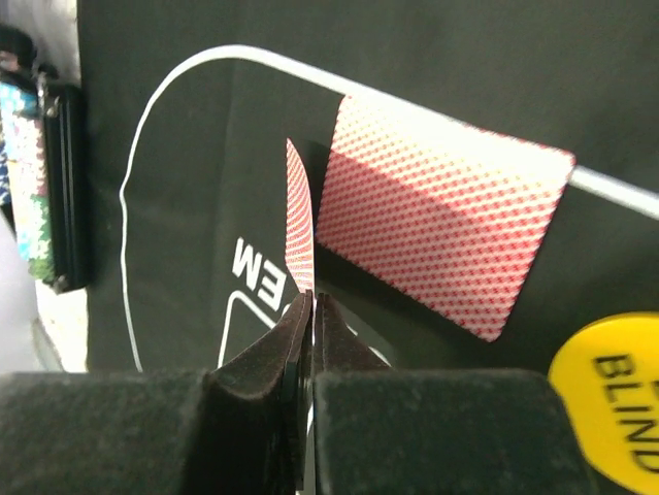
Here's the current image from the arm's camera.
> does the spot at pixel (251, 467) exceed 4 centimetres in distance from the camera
yes
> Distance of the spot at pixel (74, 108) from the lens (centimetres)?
33.8
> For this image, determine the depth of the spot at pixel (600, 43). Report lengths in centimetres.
10.1
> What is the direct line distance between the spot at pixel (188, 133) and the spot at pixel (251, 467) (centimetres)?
22.6
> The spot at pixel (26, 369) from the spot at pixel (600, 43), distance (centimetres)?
95.7
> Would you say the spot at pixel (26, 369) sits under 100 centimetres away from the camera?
yes
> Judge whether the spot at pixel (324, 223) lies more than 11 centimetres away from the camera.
yes
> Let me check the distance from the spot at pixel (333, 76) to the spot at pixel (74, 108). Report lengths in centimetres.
28.4
